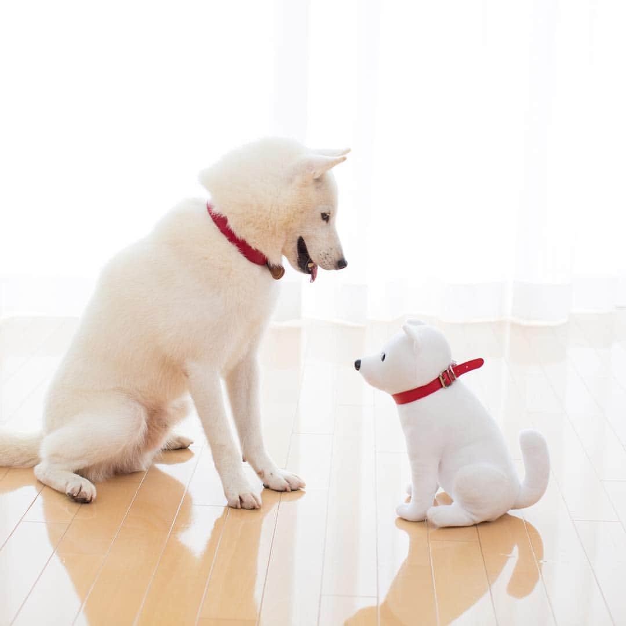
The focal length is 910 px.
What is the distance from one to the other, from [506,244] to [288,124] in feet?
3.43

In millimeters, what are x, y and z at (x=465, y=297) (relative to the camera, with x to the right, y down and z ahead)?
(637, -64, 3789)

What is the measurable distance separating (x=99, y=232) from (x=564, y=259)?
1.92 meters

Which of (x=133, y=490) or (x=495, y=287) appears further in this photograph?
(x=495, y=287)

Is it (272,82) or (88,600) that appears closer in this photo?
(88,600)

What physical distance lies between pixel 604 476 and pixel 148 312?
128 cm

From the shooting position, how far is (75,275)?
3770mm

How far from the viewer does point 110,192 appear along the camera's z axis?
3688 millimetres

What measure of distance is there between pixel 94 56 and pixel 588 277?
7.37 ft

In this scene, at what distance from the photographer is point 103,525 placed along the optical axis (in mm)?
2146

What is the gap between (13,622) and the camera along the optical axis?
5.84ft

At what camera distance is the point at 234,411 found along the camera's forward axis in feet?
7.85

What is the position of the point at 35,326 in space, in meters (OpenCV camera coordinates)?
(-1.12, 0.05, 3.66)

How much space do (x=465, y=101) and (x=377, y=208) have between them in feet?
1.80

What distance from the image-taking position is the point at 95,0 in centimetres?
350

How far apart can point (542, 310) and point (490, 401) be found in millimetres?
965

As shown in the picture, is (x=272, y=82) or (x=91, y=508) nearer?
(x=91, y=508)

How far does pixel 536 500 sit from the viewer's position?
212 cm

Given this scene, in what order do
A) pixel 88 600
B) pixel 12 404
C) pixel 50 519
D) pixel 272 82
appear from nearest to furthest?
pixel 88 600, pixel 50 519, pixel 12 404, pixel 272 82

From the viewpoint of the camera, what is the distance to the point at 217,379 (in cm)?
220

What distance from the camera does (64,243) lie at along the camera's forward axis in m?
3.74

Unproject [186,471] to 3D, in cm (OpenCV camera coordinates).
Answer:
(-34, 43, 246)

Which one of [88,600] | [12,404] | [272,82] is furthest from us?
[272,82]
